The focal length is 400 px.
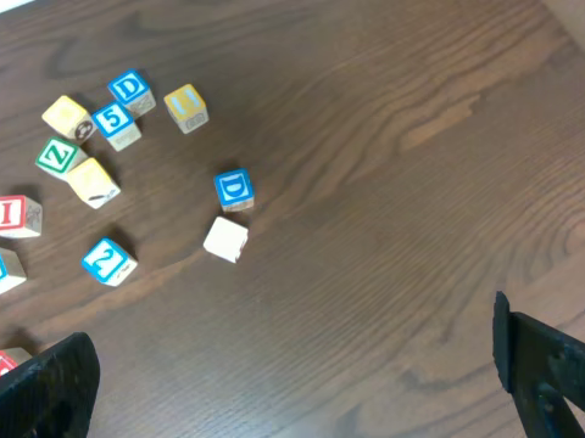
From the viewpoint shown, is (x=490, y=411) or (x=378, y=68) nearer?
(x=490, y=411)

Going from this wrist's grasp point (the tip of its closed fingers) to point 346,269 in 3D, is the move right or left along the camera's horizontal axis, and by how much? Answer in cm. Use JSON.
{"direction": "right", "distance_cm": 5.5}

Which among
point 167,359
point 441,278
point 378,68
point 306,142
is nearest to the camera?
point 167,359

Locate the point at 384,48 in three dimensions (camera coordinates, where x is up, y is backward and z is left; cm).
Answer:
(20.1, -46.4, -10.8)

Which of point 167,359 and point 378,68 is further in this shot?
point 378,68

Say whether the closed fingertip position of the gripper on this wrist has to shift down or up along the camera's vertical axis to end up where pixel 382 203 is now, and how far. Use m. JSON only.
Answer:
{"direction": "up", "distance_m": 0.050}

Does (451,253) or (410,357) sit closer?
(410,357)

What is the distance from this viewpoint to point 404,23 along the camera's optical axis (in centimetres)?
47.5

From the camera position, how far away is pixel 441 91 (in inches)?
17.86

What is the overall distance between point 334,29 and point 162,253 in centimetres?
32.3

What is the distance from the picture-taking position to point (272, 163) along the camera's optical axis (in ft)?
1.357

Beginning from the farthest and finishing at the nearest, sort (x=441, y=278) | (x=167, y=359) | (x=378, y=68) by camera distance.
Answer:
1. (x=378, y=68)
2. (x=441, y=278)
3. (x=167, y=359)

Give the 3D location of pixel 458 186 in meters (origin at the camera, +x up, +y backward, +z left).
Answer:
(0.035, -0.423, -0.178)

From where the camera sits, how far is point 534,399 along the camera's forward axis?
8.4 centimetres

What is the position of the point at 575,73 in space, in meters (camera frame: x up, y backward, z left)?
(0.175, -0.474, -0.341)

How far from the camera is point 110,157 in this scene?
401 mm

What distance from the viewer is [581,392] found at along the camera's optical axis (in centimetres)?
7.0

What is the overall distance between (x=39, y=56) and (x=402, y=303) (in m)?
0.467

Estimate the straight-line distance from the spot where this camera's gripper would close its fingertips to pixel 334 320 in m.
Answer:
0.291

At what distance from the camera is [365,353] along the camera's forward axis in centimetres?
37.0

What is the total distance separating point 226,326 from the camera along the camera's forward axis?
0.367m

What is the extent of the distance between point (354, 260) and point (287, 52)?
24.9 centimetres

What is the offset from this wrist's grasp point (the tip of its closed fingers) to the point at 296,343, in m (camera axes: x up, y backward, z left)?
(-0.082, -0.273, -0.005)

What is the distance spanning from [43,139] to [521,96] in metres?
0.530

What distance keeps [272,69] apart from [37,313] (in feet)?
1.124

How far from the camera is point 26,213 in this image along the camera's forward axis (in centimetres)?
35.1

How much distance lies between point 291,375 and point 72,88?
374 millimetres
